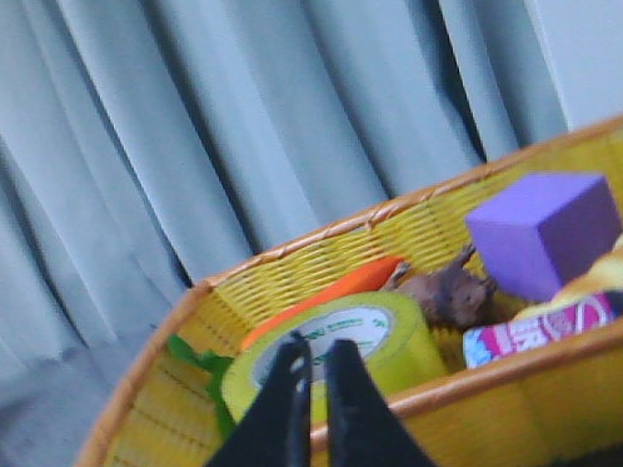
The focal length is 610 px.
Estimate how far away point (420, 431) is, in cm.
21.8
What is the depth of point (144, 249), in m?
0.667
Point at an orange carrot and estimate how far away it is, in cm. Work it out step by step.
Position in the image: (372, 274)
Edge pixels: (251, 331), (397, 265)
Apparent span = sqrt((397 - 251)^2 + (331 - 265)^2) = 160 px
Real span ≈ 11.4 cm
Depth = focal length * real span / apparent span = 610 * 11.4 / 160 = 43.5 cm
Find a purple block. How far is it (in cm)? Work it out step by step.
Position in the image: (538, 236)
Edge pixels: (487, 269), (609, 191)
Apparent span = sqrt((609 - 487)^2 + (269 - 191)^2) = 145 px
Real span ≈ 8.4 cm
Depth = focal length * real span / apparent span = 610 * 8.4 / 145 = 35.3 cm
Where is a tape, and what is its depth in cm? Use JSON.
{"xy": [383, 321], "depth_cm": 32.6}
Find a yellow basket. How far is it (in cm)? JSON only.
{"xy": [577, 396], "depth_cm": 21.2}
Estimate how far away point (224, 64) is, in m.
0.622
